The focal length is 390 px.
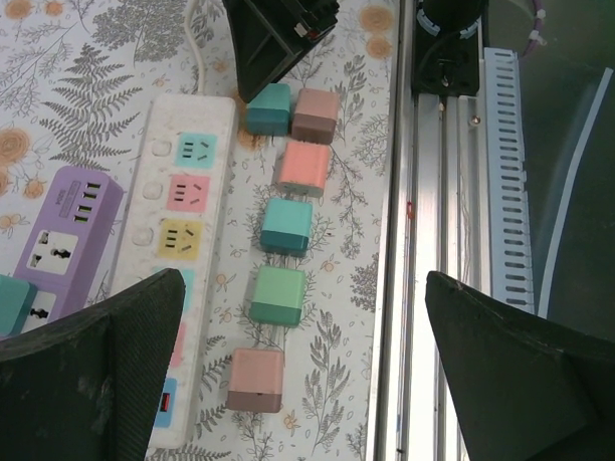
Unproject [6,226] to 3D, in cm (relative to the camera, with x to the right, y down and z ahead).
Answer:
(-27.8, -0.4, 35.4)

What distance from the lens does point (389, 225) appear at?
0.374 m

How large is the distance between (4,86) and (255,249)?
0.319 metres

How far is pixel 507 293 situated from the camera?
1.168 ft

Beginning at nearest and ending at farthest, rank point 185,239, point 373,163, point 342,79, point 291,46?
point 291,46, point 185,239, point 373,163, point 342,79

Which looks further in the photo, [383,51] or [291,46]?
[383,51]

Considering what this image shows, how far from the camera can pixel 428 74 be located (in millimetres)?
414

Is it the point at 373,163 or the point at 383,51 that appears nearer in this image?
the point at 373,163

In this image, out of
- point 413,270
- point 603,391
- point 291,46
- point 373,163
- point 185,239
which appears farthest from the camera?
point 373,163

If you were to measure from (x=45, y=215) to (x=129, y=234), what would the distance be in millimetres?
75

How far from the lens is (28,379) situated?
0.214 feet

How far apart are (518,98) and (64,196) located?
0.457 metres

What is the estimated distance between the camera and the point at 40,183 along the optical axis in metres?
0.368

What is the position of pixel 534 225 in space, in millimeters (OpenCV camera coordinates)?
(216, -5, 377)

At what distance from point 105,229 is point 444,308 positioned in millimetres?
315

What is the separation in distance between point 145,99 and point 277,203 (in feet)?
0.619

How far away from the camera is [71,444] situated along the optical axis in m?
0.078

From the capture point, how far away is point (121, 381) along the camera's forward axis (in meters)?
0.098

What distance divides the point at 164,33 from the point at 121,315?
0.422m

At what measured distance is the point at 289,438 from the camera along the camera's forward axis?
0.313 m

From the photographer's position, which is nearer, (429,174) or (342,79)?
(429,174)

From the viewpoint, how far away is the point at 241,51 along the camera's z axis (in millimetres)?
329

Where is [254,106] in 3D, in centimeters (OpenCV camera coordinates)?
(-5.0, -11.7, 37.2)
